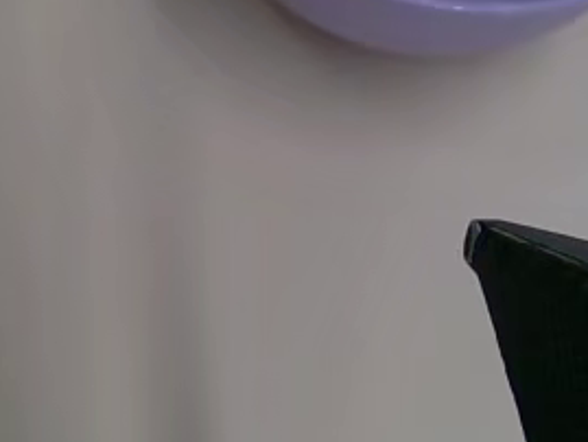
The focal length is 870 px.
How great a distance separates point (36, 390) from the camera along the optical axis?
226 mm

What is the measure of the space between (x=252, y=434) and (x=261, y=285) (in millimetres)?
41

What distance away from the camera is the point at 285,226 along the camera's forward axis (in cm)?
25.4

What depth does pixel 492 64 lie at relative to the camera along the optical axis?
28.3 centimetres

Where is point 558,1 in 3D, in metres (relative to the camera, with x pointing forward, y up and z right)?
(0.229, 0.056, 0.066)

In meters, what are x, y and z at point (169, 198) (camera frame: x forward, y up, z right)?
(0.252, 0.007, -0.037)

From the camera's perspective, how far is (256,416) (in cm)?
23.3

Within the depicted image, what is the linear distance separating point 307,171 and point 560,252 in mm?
173

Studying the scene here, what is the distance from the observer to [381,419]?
23.9cm

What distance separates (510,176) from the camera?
0.271 m

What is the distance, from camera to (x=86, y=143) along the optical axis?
0.253 meters

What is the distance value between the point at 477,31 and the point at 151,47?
97 millimetres

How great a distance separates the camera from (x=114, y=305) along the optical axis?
0.238m

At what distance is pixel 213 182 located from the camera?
0.837 ft

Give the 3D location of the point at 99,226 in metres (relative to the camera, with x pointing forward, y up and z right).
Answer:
(0.245, -0.002, -0.056)

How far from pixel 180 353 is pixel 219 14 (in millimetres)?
110

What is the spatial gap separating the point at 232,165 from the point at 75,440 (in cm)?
9.1

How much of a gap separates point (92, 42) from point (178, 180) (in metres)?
0.054
